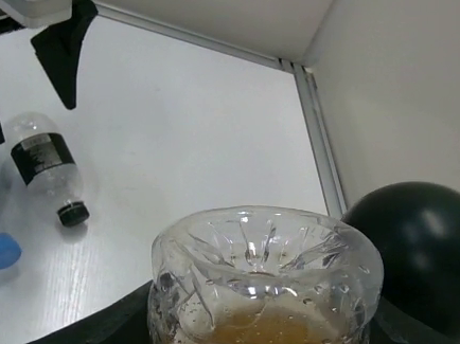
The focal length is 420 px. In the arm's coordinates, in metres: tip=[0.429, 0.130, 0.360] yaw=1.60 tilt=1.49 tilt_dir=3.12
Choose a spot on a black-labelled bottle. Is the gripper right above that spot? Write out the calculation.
Black-labelled bottle: pixel (39, 150)
Spot straight below the gripper: (258, 285)
Offset right in the picture ≈ -0.143 m
Offset up in the picture ≈ 0.269 m
Picture right, in the arm's axes = (cos(yaw), sin(yaw)) = (cos(1.60), sin(1.60)) = (-0.029, 1.000)
Picture up, in the arm's axes = (-sin(yaw), cos(yaw)) = (-1.000, -0.029)
Move = offset right × picture right + offset up × picture up = -0.143 × (-0.029, 1.000) + 0.269 × (-1.000, -0.029) = (-0.265, -0.151) m
Target = tip + move = (0.429, 0.130) + (-0.265, -0.151) = (0.164, -0.021) m
Distance to move = √((-0.265)² + (-0.151)²) = 0.305 m
Lined up (within 0.02 m)? 0.305 ≥ 0.02, so no
